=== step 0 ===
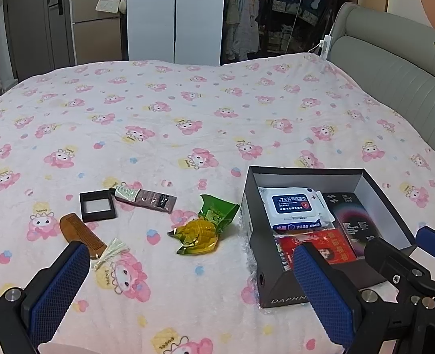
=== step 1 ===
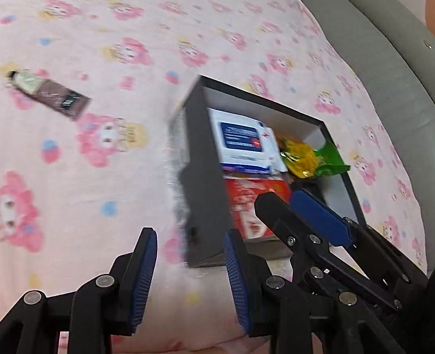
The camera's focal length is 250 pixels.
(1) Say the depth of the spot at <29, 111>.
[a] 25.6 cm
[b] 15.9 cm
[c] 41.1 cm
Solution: a
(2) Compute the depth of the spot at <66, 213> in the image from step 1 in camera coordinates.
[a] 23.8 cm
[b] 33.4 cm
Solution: a
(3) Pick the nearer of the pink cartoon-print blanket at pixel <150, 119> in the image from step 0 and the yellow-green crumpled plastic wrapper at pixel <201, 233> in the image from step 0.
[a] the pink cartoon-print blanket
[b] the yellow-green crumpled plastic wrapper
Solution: b
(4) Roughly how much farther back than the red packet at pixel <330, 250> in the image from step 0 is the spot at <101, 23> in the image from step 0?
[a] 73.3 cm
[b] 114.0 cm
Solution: b
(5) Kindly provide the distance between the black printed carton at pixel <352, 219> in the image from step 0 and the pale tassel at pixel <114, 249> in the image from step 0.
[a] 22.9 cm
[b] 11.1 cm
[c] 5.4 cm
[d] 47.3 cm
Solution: d
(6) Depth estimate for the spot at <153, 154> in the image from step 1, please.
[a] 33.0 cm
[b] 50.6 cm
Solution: a
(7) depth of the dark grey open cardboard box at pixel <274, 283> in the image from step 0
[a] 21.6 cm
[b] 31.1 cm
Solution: b
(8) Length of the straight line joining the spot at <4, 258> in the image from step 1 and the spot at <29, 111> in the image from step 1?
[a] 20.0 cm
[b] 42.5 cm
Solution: a
